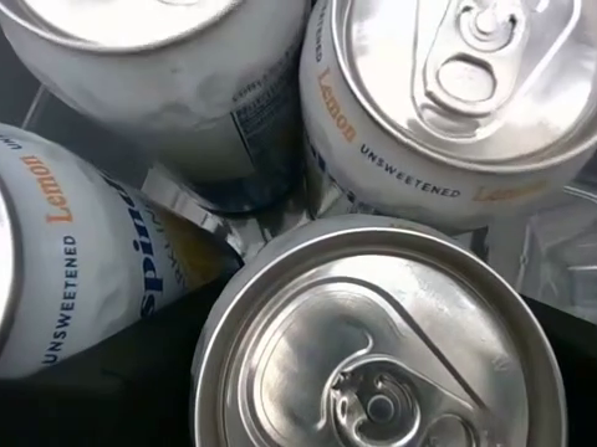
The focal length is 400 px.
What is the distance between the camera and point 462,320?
0.062m

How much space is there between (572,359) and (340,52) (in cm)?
6.7

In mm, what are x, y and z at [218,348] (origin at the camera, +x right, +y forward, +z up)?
(-12, 62, -19)

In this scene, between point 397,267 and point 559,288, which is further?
point 559,288

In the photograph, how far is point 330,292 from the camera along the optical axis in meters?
0.062

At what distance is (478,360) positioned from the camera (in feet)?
0.200

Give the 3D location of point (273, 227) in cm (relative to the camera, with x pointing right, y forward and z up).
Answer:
(-1.1, 18.4, -0.2)

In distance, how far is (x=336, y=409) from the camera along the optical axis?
58 mm

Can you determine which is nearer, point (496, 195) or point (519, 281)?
point (496, 195)

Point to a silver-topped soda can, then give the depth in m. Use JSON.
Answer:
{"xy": [379, 335], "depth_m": 0.060}

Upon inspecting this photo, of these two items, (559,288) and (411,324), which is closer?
(411,324)

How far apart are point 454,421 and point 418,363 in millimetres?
10

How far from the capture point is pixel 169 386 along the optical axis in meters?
0.070

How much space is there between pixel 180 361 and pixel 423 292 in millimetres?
44

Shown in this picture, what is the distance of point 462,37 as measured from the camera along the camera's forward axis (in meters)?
0.069

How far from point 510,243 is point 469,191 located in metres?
0.123

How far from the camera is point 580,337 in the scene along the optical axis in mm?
68

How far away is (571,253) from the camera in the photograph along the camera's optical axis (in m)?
0.172
